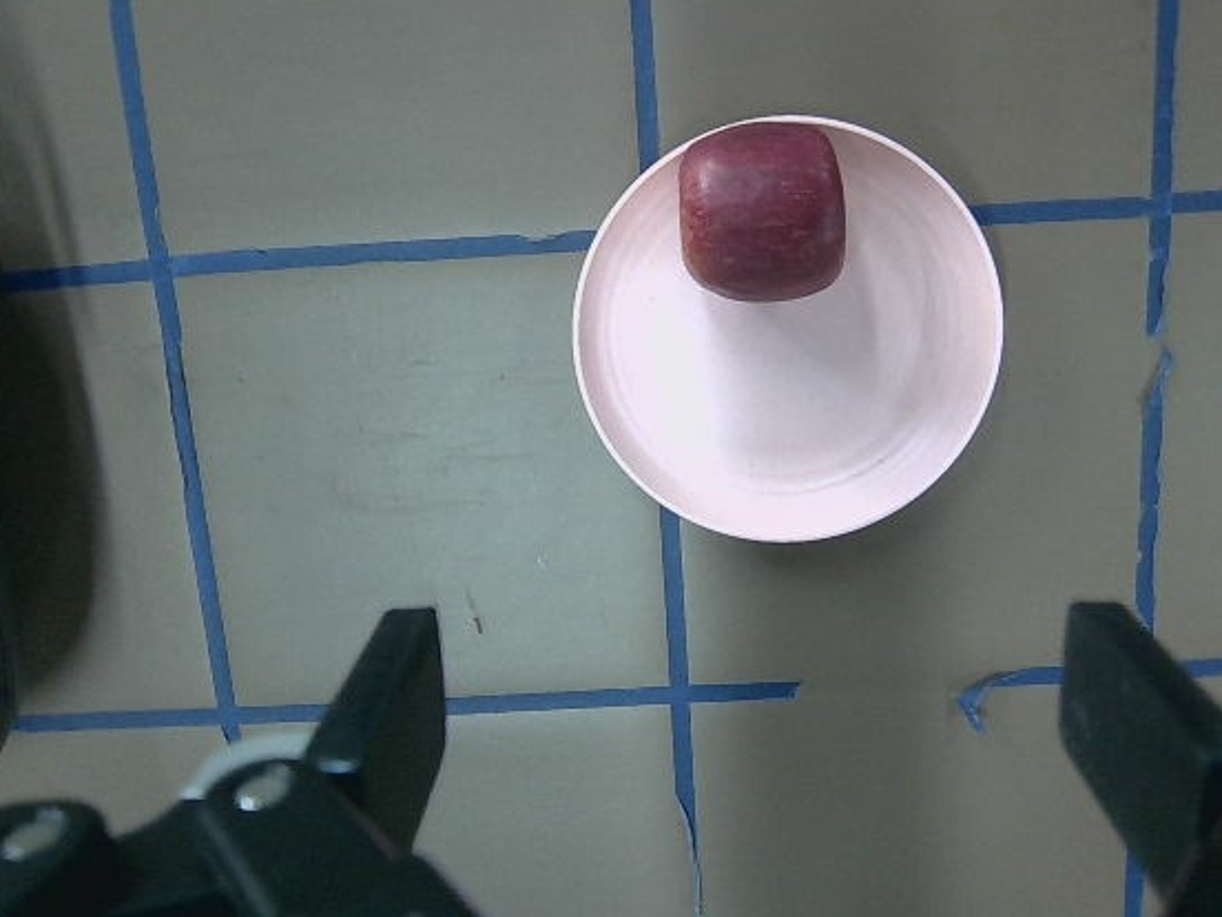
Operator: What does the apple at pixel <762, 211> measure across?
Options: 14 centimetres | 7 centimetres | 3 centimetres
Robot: 7 centimetres
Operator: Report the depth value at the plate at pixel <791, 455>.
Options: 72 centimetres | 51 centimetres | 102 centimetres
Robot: 51 centimetres
